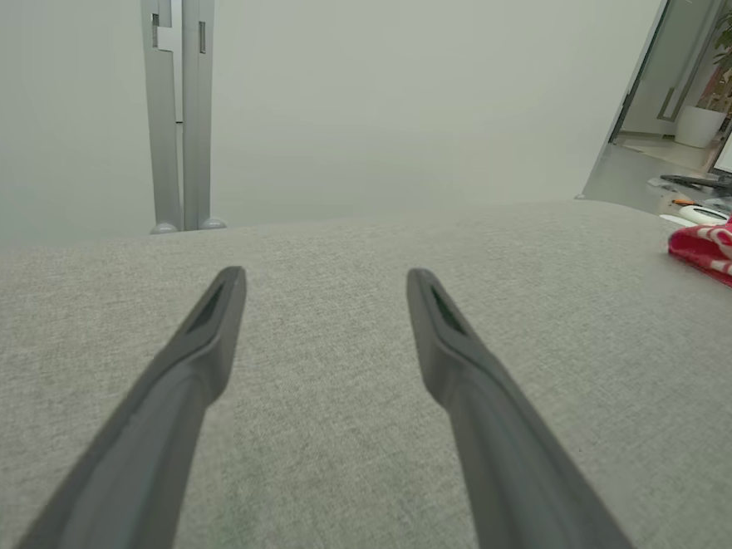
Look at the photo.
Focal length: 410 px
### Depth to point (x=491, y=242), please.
About 0.339 m from the camera.

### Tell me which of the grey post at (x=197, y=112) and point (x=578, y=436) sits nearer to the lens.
Point (x=578, y=436) is closer to the camera.

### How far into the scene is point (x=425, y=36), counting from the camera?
It's 0.621 m away.

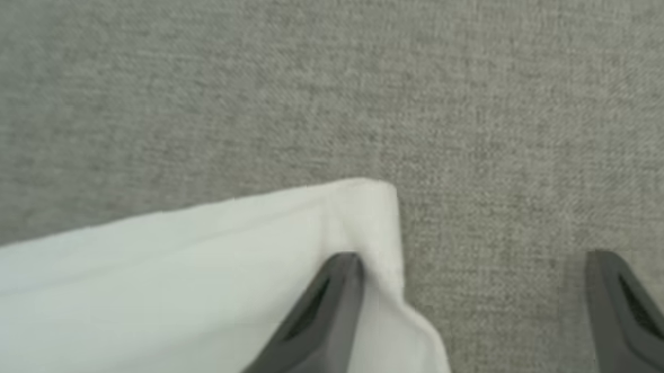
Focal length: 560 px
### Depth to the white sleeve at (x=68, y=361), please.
About 0.100 m from the camera.

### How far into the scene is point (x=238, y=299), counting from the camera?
It's 0.099 m away.

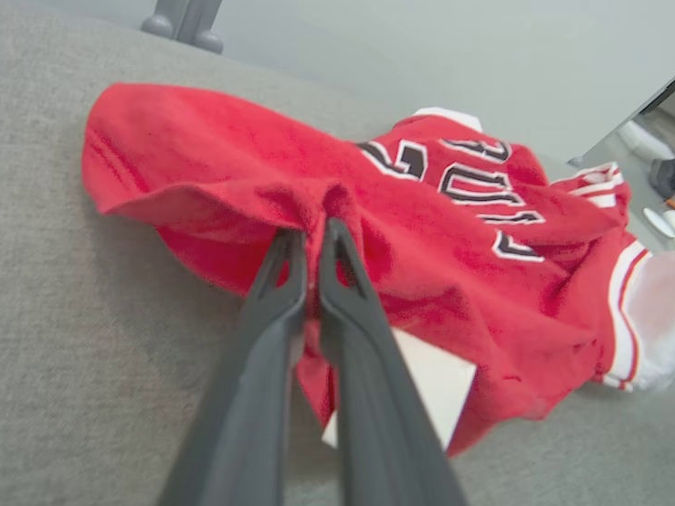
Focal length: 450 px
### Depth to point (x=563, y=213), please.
About 0.282 m from the camera.

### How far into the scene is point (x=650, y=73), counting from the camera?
It's 0.918 m away.

